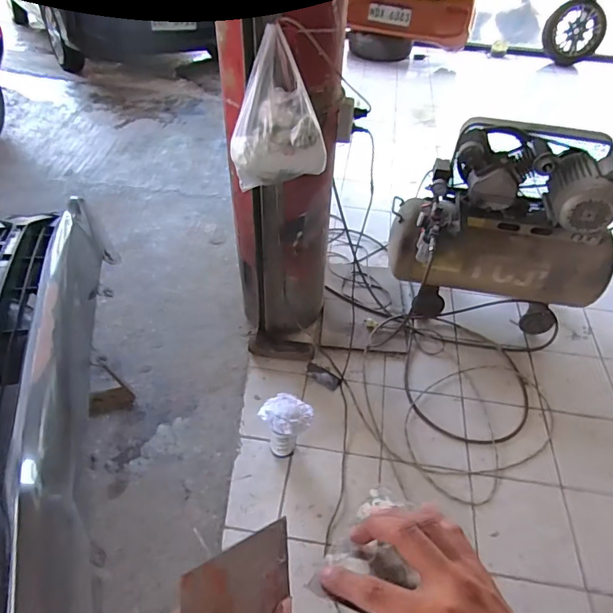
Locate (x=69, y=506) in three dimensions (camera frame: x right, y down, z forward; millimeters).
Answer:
(-378, 319, 726)

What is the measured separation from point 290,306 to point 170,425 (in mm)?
661

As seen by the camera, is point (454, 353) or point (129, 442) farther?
point (454, 353)

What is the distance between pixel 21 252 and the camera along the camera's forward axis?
1055mm

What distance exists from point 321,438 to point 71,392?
102.2 centimetres

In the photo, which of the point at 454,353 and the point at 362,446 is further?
the point at 454,353

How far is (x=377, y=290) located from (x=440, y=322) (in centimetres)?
33.6

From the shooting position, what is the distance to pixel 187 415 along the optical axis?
174.6 cm

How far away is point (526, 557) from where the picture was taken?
1.41 m

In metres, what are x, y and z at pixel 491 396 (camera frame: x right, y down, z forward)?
(0.744, 0.362, 1.834)

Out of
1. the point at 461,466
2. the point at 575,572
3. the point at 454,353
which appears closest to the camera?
the point at 575,572

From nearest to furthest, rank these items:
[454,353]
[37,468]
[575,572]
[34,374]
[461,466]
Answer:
[37,468], [34,374], [575,572], [461,466], [454,353]

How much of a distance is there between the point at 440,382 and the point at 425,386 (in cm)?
7.0

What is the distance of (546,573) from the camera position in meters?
1.38

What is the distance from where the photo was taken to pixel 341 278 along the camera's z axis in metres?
2.27

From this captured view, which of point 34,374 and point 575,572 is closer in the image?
point 34,374

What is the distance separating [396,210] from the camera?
2.04 metres

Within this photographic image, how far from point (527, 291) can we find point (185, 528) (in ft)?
5.21

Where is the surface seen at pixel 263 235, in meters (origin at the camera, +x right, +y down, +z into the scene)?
(-0.154, -0.255, 1.632)

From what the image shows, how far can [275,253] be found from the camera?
1714 millimetres

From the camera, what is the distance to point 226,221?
269.9 cm

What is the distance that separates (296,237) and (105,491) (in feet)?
3.63

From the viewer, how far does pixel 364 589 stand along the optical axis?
30.2cm
